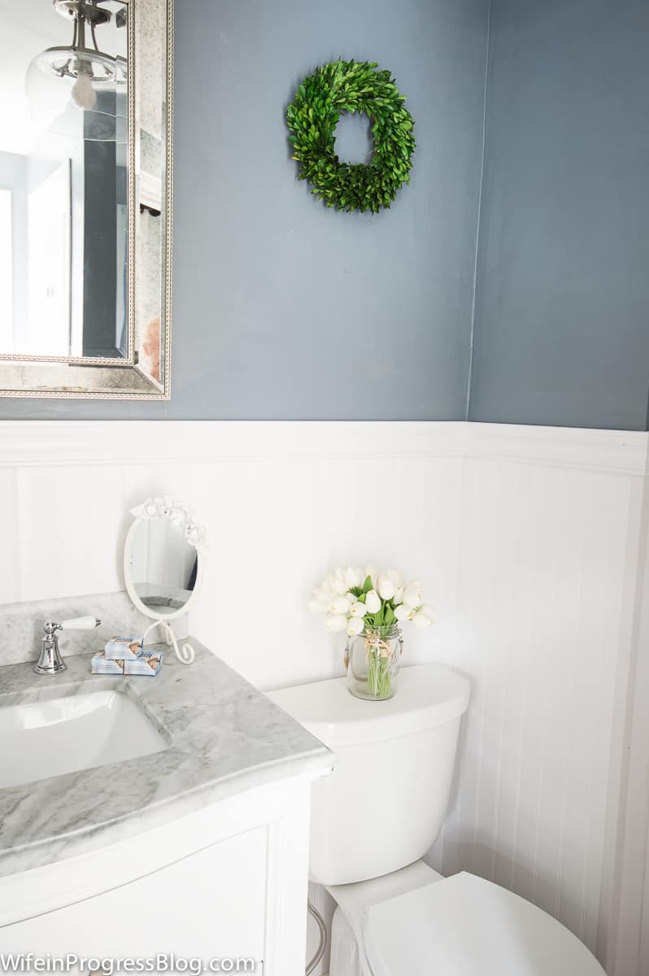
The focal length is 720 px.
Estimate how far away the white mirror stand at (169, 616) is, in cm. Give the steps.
Edge pixels: (158, 498), (144, 642)
Physical span ≈ 27.0 cm
Span in the image = √((158 - 144)² + (642 - 498)²) = 145 px
Distance = focal length · physical span / span in the image = 720 · 27.0 / 145 = 134.1 cm
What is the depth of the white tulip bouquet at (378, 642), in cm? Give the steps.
Edge pixels: (371, 568), (371, 700)
Physical span ≈ 28.2 cm
Span in the image = 700 - 568 = 132 px
Distance = focal length · physical span / span in the image = 720 · 28.2 / 132 = 153.8 cm
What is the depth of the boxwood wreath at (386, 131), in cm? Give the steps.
Edge pixels: (350, 59), (349, 212)
Physical span ≈ 32.7 cm
Span in the image = √((350 - 349)² + (212 - 59)²) = 153 px
Distance = focal length · physical span / span in the image = 720 · 32.7 / 153 = 153.9 cm
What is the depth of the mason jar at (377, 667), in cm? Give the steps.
Edge pixels: (374, 629), (374, 701)
Physical span ≈ 15.5 cm
Span in the image = 701 - 629 = 72 px
Distance = focal length · physical span / span in the image = 720 · 15.5 / 72 = 155.0 cm
